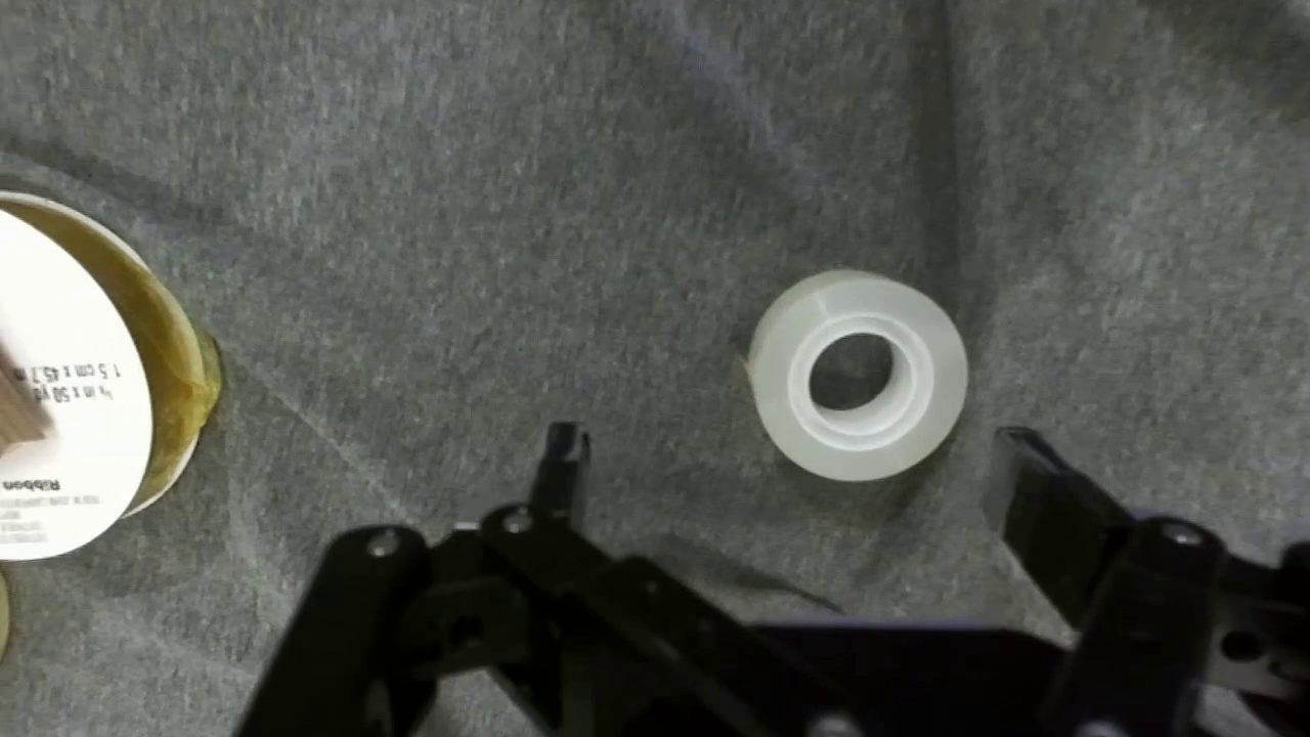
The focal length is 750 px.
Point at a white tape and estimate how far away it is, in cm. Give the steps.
Pixel: (861, 448)
Edge pixels: (751, 343), (960, 412)
Size in pixels = √((960 - 751)² + (412 - 343)²) = 220 px
Actual size ≈ 5.8 cm
Depth = focal length × actual size / size in pixels = 750 × 5.8 / 220 = 19.8 cm
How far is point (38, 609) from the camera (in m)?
0.243
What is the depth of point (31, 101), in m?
0.203
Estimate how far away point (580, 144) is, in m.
0.199
